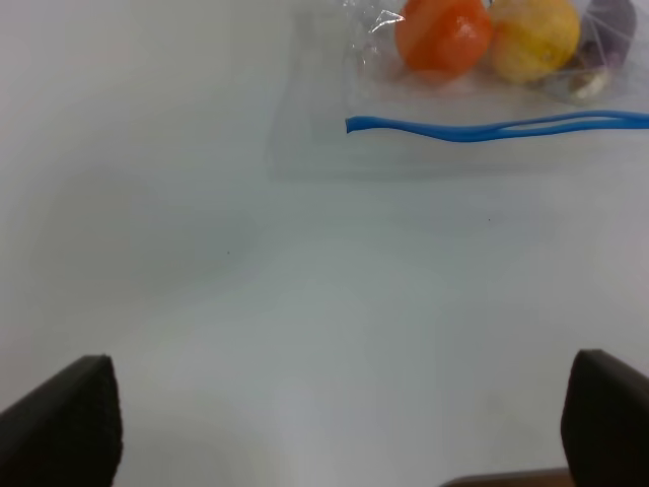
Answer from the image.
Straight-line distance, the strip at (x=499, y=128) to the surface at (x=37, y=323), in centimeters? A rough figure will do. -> 34 cm
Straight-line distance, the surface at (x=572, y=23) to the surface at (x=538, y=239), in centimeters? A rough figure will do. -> 15 cm
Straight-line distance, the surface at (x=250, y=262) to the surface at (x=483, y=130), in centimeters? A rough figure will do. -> 19 cm
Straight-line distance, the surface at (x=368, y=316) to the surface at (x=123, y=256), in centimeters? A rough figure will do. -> 16 cm
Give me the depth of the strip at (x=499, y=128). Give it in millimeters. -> 451 mm
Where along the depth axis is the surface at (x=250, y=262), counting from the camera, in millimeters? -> 402 mm
